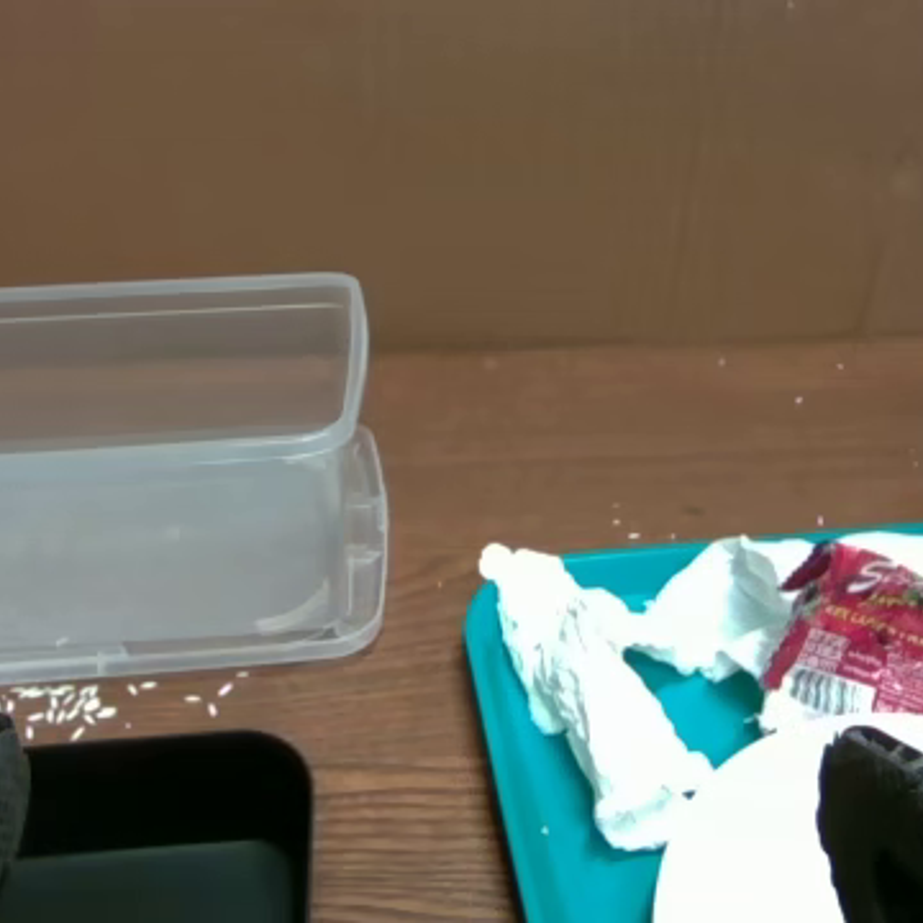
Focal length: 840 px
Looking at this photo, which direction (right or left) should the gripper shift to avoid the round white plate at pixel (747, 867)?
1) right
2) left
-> 2
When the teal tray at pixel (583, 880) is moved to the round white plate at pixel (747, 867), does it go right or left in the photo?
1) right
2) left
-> 1
